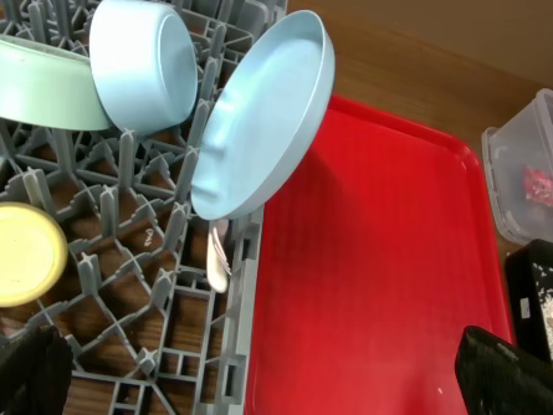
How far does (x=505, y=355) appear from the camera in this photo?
3.07 inches

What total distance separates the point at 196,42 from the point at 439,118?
363 mm

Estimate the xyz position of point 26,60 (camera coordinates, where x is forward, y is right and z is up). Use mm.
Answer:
(269, -172, 101)

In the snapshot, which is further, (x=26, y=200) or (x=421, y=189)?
(x=421, y=189)

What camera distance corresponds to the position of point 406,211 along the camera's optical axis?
1.621 feet

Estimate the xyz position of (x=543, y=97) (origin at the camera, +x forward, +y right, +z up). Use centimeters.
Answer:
(52.1, 34.2, 14.1)

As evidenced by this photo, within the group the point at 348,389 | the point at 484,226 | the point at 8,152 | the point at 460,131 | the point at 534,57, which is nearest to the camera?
the point at 8,152

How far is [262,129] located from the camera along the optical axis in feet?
1.171

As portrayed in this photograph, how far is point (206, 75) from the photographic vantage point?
38.2 cm

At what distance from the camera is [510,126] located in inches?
22.41

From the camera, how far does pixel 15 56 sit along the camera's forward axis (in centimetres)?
26.7

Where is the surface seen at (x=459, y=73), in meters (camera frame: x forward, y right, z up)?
(0.670, 0.301, 0.221)

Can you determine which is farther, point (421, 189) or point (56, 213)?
point (421, 189)

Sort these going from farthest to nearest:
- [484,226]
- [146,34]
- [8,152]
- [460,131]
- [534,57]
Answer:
[534,57], [460,131], [484,226], [8,152], [146,34]

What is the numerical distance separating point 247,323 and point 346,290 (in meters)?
0.175

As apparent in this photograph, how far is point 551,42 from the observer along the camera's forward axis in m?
0.671

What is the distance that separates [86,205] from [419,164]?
1.335ft

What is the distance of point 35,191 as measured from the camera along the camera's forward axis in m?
0.283

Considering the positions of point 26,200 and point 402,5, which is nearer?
point 26,200

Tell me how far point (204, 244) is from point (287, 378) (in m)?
0.144

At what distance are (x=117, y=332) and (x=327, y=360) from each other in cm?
19.1

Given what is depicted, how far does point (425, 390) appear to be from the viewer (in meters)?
0.400

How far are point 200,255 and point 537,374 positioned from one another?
0.332 meters
